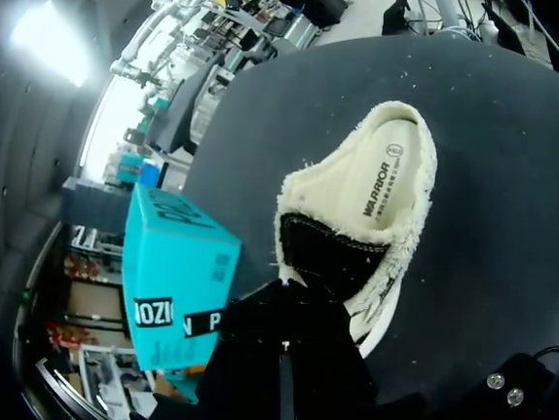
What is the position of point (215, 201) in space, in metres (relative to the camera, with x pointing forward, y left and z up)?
(0.418, 0.134, 0.018)

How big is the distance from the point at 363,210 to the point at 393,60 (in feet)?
0.72

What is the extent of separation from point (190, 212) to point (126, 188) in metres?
1.53

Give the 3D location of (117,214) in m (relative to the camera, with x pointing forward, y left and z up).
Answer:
(1.237, 1.263, -0.041)

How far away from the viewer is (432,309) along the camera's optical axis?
12.7 centimetres

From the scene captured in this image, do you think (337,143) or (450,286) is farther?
(337,143)

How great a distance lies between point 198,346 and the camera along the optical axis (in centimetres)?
29.7

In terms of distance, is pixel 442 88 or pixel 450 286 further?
pixel 442 88

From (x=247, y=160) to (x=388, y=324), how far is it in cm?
33.2

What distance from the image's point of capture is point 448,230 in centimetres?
13.4

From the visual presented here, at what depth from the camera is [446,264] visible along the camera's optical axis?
129mm

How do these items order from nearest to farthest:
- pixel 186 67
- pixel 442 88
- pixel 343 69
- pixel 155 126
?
pixel 442 88 < pixel 343 69 < pixel 155 126 < pixel 186 67

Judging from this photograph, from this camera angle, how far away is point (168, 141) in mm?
1080

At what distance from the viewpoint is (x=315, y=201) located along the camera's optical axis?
145 mm

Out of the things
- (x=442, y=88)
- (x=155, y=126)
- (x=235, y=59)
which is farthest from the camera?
(x=235, y=59)

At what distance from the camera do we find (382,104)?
0.15 meters

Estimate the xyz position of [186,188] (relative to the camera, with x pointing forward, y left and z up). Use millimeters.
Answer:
(572, 279, 64)

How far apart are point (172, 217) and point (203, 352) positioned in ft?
0.86

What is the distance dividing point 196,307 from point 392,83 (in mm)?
423

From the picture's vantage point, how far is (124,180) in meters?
1.37

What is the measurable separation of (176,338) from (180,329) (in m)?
0.02

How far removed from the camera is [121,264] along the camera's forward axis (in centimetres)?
269.5

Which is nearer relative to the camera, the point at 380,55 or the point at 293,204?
the point at 293,204
